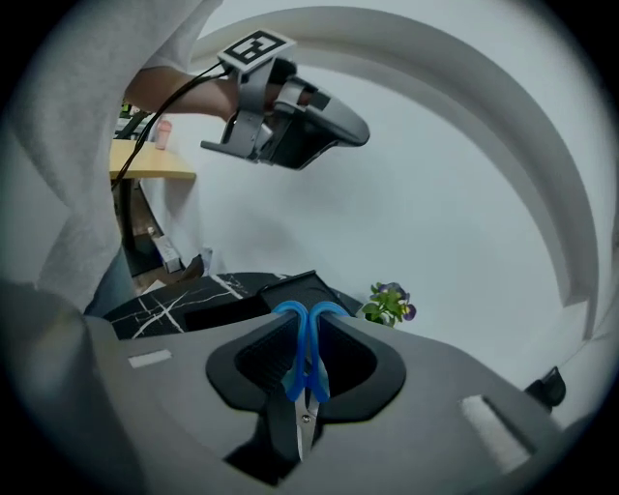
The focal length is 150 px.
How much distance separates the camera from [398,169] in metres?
0.332

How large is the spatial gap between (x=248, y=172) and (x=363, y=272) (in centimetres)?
54.0

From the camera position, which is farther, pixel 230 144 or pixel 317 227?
pixel 317 227

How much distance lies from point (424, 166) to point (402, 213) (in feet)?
0.465

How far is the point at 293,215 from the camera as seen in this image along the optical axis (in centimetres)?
47.3

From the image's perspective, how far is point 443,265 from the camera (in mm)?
340

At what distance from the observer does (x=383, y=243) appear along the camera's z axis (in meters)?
0.394

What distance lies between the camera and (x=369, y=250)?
16.27 inches

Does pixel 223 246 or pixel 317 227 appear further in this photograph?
pixel 223 246

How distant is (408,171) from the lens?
324 mm

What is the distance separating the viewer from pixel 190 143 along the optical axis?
1.975 ft

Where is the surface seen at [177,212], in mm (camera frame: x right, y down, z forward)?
(-937, -222, 808)

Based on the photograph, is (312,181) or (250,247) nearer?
(312,181)

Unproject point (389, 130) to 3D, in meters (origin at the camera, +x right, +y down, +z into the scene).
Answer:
(0.214, -0.311, 0.311)

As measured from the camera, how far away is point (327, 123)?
0.130 meters

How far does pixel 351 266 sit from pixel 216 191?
2.179ft

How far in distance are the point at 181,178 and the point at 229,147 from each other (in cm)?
91.7

